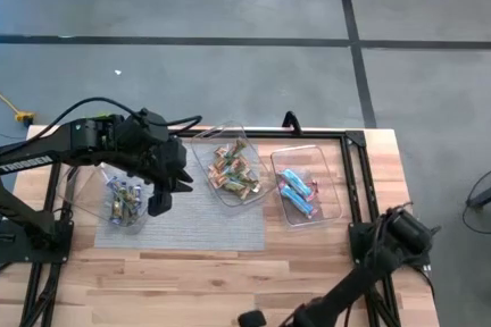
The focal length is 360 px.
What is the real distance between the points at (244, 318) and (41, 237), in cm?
53.7
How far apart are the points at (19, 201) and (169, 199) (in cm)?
37.4
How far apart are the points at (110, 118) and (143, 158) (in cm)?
9.3
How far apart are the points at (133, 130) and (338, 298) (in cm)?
47.5
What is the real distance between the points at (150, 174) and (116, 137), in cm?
10.8
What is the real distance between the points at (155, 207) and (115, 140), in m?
0.145
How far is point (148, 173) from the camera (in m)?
0.693
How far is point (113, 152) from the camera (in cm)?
60.6
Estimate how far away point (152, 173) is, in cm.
69.6
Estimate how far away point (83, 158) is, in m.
0.607
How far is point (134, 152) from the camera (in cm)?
63.4
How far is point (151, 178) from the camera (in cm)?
70.7
